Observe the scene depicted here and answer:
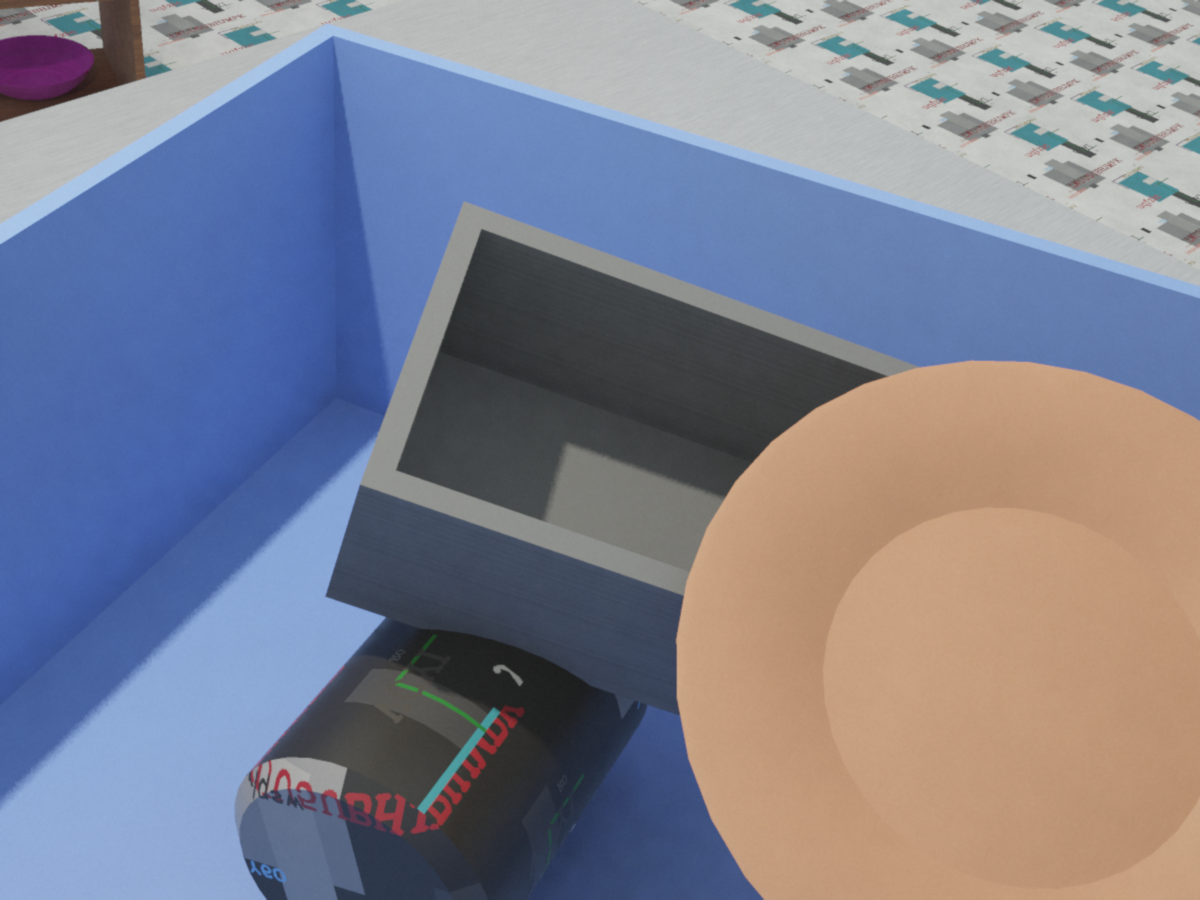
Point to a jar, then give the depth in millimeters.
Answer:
(429,773), 460 millimeters

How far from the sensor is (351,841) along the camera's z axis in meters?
0.46

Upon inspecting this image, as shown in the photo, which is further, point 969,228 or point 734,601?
point 969,228

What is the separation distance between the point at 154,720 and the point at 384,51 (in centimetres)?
25.3

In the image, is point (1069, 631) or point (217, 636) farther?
point (217, 636)

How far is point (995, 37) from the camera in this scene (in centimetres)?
290.5

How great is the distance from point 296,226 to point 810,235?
0.659ft

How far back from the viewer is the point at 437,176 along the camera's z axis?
64.0 centimetres

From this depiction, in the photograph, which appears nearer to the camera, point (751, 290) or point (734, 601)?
point (734, 601)

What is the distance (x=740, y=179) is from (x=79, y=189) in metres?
0.22

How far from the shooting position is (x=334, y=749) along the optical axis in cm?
46.3

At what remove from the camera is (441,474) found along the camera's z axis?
1.738 feet

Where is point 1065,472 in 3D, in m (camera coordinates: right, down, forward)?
(0.130, 0.006, 0.471)

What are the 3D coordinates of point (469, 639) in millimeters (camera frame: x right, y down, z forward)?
(-38, 56, 498)

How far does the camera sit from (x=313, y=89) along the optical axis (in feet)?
2.06

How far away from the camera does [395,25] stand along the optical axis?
103.7 centimetres

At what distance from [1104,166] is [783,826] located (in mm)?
2313

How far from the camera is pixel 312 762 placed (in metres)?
0.46
